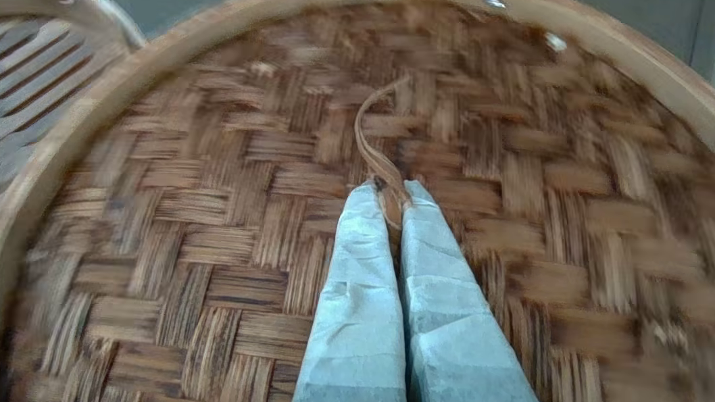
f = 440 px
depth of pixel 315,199 0.165 m
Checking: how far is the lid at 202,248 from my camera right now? 0.158 m
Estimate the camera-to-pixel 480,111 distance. 0.182 m
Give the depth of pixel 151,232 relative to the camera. 0.162 m
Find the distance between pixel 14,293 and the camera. 0.152 m
